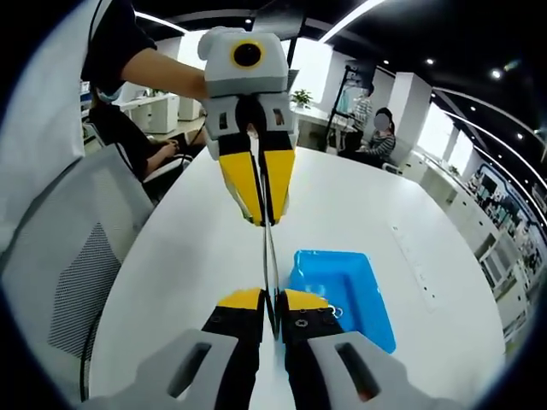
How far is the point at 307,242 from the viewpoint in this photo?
329mm

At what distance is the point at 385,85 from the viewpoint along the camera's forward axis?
3090mm

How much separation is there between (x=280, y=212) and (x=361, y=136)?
2.473 m

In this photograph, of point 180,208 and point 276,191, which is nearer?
point 276,191

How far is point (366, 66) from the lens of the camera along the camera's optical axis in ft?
3.903

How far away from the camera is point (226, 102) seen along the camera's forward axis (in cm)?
13.9

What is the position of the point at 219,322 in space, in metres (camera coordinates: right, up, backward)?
(-0.025, -0.051, -0.067)

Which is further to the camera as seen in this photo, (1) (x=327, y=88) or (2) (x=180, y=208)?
(1) (x=327, y=88)

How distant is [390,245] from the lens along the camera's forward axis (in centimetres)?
36.3

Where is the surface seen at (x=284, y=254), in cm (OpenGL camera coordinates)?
(1.6, -7.8, -29.6)

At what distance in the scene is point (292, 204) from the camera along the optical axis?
41.4 cm

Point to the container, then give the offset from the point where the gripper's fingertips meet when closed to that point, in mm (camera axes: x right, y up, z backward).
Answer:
(338, 286), offset (98, -64, -134)

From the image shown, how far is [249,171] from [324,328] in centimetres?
9.4

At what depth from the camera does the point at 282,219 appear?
36.7 cm

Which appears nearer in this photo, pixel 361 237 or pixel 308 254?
pixel 308 254

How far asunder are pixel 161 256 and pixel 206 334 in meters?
0.239

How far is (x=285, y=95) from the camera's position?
0.150m

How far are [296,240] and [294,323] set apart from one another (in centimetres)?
26.0
